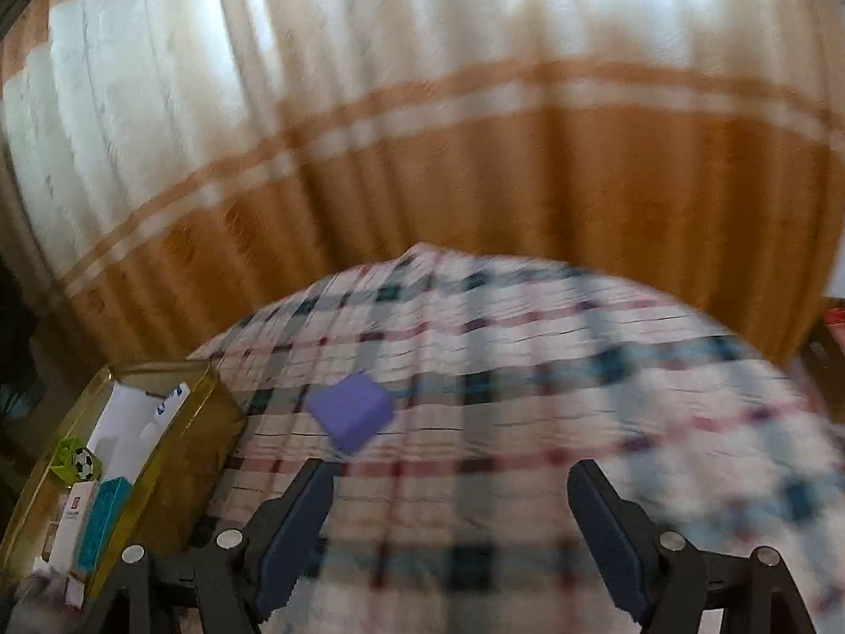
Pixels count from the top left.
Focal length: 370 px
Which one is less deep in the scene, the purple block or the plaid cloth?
The plaid cloth is nearer the lens.
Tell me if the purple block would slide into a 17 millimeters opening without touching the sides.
no
